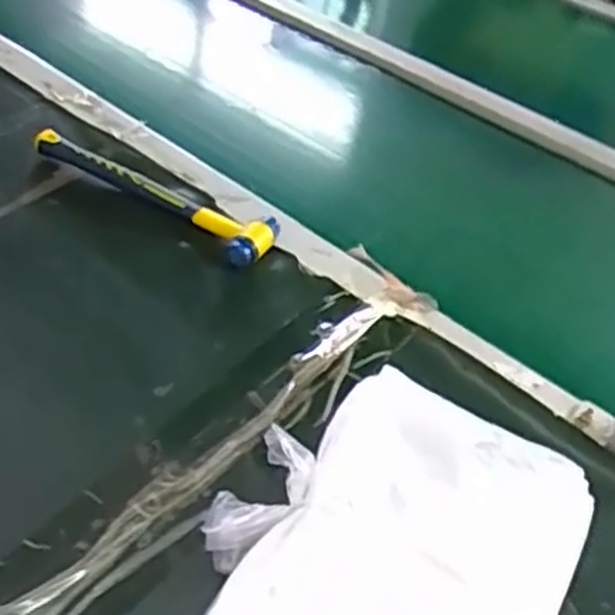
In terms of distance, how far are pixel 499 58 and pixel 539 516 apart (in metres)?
1.501

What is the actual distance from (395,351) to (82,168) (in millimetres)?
326

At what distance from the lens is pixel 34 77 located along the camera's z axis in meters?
0.810

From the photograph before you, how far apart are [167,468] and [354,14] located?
1231mm

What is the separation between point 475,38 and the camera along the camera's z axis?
68.03 inches

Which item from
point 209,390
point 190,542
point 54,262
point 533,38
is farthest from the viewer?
point 533,38

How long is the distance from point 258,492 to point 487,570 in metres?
0.141

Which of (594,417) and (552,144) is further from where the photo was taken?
(552,144)

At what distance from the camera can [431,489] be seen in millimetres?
456

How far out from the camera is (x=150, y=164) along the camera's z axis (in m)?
0.721

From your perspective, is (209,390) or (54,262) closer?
(209,390)

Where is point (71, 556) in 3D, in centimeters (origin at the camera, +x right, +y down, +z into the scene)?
(-14.0, 14.8, 46.2)

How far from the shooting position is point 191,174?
724 millimetres

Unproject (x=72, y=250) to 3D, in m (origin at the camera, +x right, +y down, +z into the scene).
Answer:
(-0.195, -0.047, 0.640)

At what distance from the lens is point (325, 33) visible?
983 millimetres

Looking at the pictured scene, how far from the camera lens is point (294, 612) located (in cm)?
40.8

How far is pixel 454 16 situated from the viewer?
1652 mm

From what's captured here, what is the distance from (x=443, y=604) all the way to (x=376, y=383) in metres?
0.139

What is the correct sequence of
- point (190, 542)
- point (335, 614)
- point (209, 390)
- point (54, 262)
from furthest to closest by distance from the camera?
point (54, 262), point (209, 390), point (190, 542), point (335, 614)

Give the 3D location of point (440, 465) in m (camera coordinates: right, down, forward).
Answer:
(0.074, 0.090, 0.468)

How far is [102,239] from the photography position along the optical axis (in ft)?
2.148

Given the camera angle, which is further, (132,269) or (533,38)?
(533,38)

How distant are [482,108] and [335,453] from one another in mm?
581
